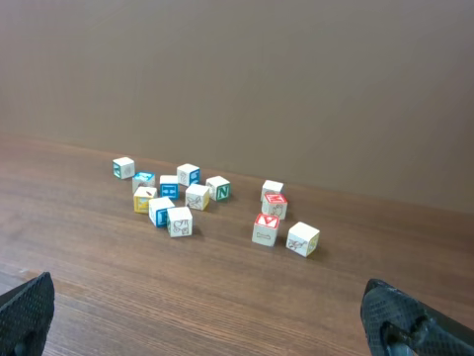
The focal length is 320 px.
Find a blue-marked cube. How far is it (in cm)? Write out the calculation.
Pixel: (162, 204)
Edges: (160, 227), (162, 198)
Apparent size = √((162 − 160)² + (227 − 198)²) = 29 px
True size ≈ 4.1 cm
Depth = focal length × true size / apparent size = 320 × 4.1 / 29 = 45.2 cm
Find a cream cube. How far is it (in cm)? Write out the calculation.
Pixel: (302, 241)
Edges: (288, 232), (316, 245)
Apparent size = √((316 − 288)² + (245 − 232)²) = 31 px
True size ≈ 4.0 cm
Depth = focal length × true size / apparent size = 320 × 4.0 / 31 = 41.3 cm
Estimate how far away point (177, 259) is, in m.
0.403
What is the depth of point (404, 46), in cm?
47.6
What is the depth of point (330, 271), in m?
0.397
